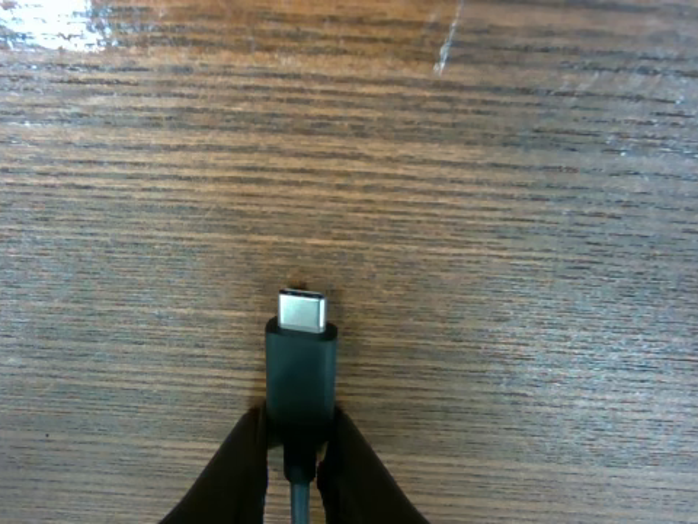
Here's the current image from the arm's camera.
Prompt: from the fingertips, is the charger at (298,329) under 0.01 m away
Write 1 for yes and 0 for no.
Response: 0

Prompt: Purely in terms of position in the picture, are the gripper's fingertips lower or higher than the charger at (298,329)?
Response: lower

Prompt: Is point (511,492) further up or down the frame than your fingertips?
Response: down

